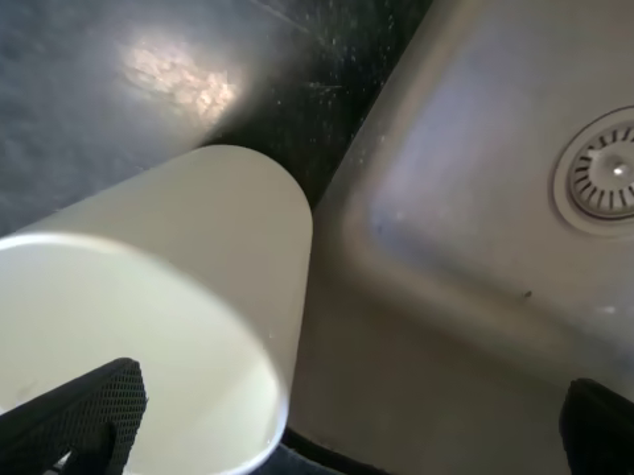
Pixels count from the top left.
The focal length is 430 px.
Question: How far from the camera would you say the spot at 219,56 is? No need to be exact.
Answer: 15 cm

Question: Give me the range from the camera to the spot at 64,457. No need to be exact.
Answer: 7 cm

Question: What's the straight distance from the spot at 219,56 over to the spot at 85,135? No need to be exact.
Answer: 6 cm

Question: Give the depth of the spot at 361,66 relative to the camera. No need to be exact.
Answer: 14 cm

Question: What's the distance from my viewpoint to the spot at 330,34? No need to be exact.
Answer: 14 cm

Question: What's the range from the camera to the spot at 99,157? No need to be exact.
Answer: 17 cm

